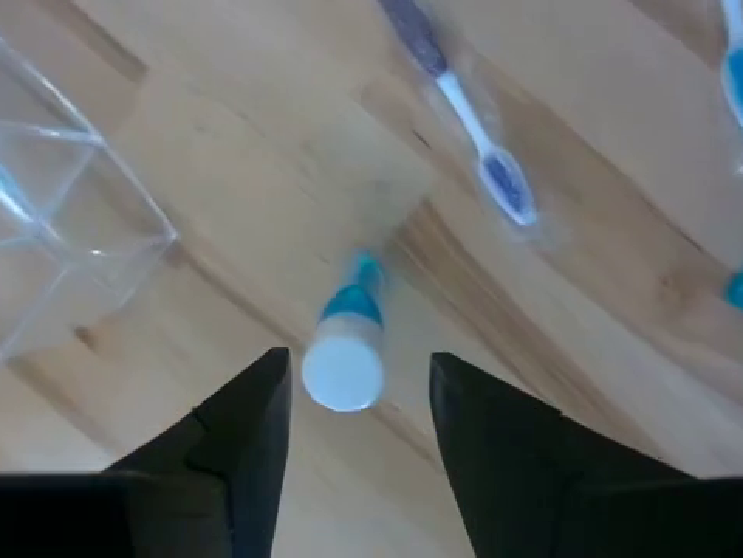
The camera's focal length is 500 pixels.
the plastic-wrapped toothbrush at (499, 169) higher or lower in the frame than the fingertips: higher
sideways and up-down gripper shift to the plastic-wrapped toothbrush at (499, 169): 0.060 m right; 0.031 m up
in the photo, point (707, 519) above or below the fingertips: below
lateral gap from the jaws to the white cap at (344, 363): 0.003 m left
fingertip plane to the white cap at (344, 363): 0.018 m
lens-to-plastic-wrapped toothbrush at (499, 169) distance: 0.192 m
